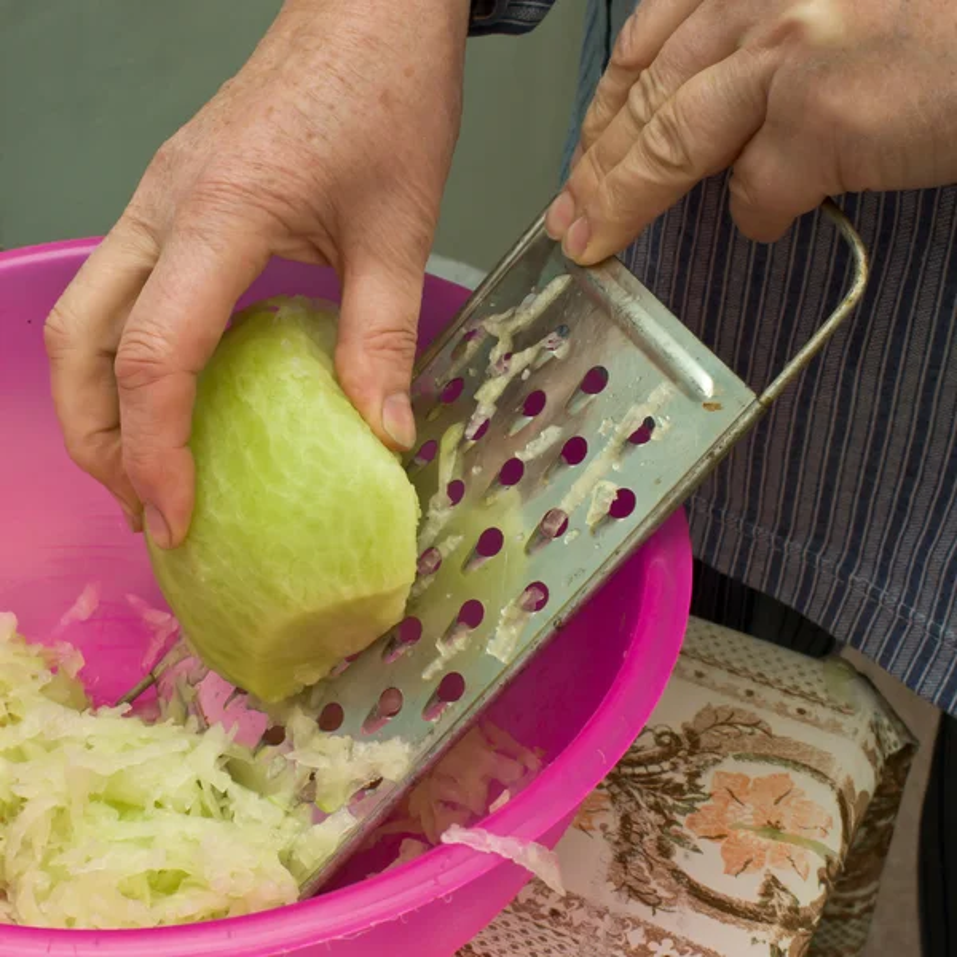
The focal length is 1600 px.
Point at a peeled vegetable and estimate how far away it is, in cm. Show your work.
Location: (287, 512)
Edges: (284, 299), (291, 694)
Size in the image = √((291 − 284)² + (694 − 299)²) = 395 px
True size ≈ 11.9 cm
Distance = focal length × true size / size in the image = 1600 × 11.9 / 395 = 48.2 cm
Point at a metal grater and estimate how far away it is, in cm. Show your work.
Location: (536, 484)
Edges: (307, 892), (830, 203)
Size in the image = √((830 − 307)² + (892 − 203)²) = 865 px
True size ≈ 26.4 cm
Distance = focal length × true size / size in the image = 1600 × 26.4 / 865 = 48.8 cm
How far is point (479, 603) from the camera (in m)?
0.491
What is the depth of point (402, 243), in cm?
51.1
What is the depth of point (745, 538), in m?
0.624
